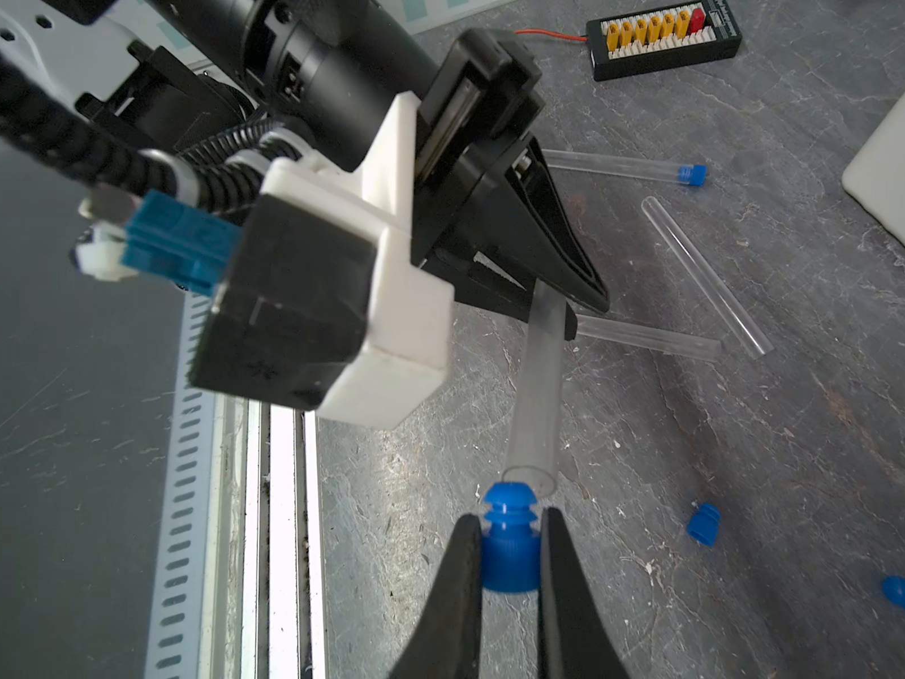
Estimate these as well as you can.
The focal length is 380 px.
The TCP must translate sideways to align with the test tube near (755,343), by 7.4 inches right.
The gripper is lined up with the blue stopper near (511,543) once it moves 0.1 inches right and 0.3 inches up.
The approach depth from the fingertips to the test tube near (755,343) is about 7.4 inches.
